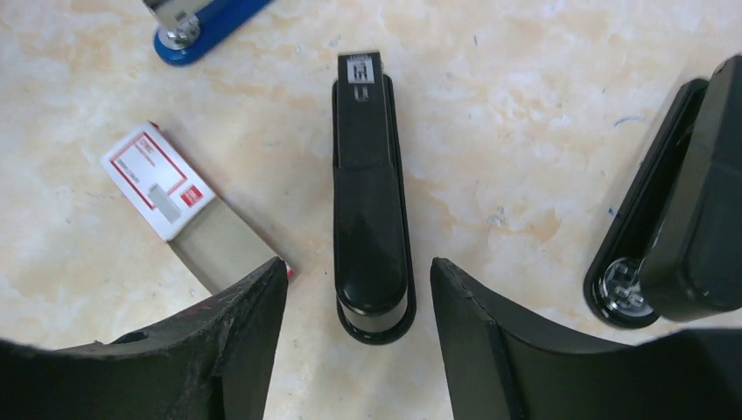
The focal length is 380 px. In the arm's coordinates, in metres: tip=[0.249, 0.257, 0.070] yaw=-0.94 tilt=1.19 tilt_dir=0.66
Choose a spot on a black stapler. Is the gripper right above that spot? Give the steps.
Black stapler: at (374, 282)
Where the gripper would land: (361, 264)
Error right in the picture ≈ 0.006 m
Error up in the picture ≈ -0.008 m
Picture right, in the arm's axes = (cos(yaw), sin(yaw)) = (cos(-0.94), sin(-0.94)) = (0.590, -0.808)
Picture up, in the arm's axes = (-sin(yaw), cos(yaw)) = (0.808, 0.590)
Move = error right × picture right + error up × picture up = 0.006 × (0.590, -0.808) + (-0.008) × (0.808, 0.590) = (-0.003, -0.010) m
Goal = tip + move = (0.249, 0.257) + (-0.003, -0.010) = (0.246, 0.247) m
Length of the move = √((-0.003)² + (-0.010)²) = 0.010 m
Lined up (within 0.02 m)? 0.010 < 0.02, so yes
